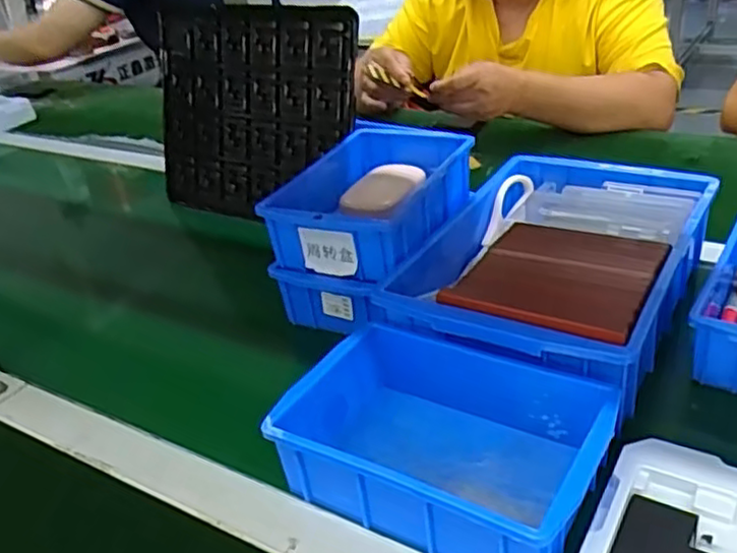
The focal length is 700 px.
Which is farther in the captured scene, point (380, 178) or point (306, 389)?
point (380, 178)

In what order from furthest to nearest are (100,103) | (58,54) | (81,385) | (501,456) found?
1. (58,54)
2. (100,103)
3. (81,385)
4. (501,456)

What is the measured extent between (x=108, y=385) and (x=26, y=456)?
0.218 metres

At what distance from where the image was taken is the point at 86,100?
1626 millimetres

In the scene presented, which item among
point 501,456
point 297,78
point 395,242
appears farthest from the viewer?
point 297,78

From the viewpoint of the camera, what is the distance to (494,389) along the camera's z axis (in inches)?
20.00

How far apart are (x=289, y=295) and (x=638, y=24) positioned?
29.37 inches

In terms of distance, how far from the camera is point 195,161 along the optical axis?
0.959 meters

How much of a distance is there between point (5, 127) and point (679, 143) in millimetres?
1286

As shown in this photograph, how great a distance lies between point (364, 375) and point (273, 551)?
147mm

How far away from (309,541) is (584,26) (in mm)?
962

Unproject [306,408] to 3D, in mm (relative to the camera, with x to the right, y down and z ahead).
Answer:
(-43, 92, 493)

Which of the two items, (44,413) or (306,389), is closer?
(306,389)

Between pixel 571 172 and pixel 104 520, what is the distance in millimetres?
527

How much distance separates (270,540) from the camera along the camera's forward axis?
0.458 m

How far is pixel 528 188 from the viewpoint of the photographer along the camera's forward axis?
732 millimetres

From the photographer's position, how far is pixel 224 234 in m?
0.966

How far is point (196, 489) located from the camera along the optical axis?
0.493 meters

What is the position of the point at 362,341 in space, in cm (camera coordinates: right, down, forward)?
(-0.4, 4.9, 53.8)

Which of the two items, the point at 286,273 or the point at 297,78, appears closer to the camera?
the point at 286,273

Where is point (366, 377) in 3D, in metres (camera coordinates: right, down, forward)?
(-0.001, 0.079, 0.546)

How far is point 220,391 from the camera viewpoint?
0.861m

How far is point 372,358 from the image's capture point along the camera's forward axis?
54.4cm
